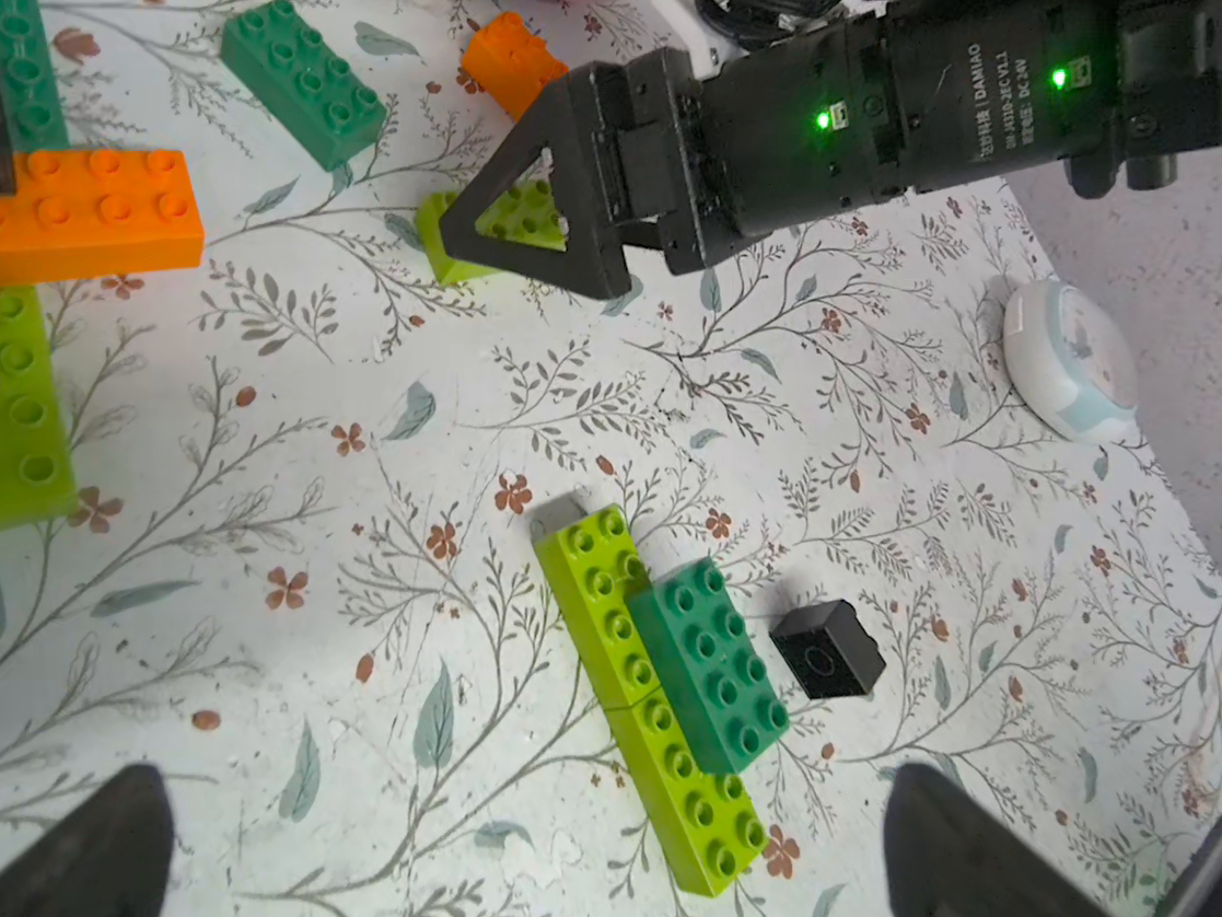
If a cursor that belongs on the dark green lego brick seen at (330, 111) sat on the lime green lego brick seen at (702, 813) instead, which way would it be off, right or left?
right

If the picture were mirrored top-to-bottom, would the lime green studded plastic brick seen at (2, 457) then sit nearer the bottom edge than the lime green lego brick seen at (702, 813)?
yes

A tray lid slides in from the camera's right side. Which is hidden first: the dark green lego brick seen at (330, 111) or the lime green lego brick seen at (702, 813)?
the lime green lego brick

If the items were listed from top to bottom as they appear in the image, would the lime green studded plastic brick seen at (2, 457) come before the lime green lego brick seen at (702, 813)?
yes

